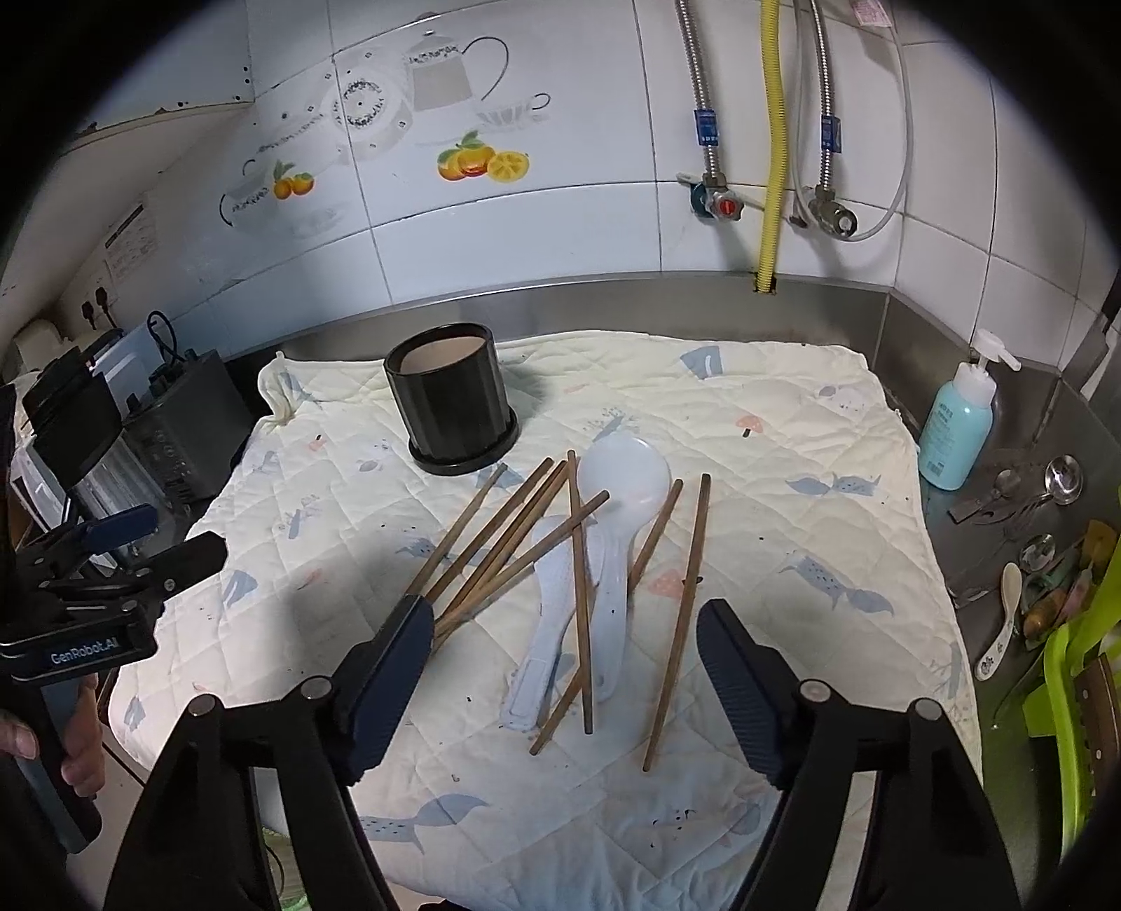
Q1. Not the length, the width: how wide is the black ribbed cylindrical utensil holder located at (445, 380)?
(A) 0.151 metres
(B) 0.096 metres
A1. (B) 0.096 metres

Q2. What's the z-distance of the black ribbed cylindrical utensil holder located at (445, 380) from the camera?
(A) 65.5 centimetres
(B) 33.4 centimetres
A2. (B) 33.4 centimetres

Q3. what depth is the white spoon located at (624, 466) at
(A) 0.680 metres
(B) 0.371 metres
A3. (B) 0.371 metres

